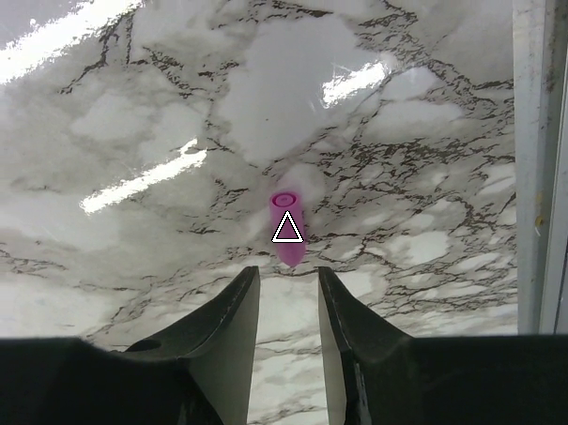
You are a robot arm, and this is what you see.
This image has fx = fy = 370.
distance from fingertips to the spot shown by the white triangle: 2 cm
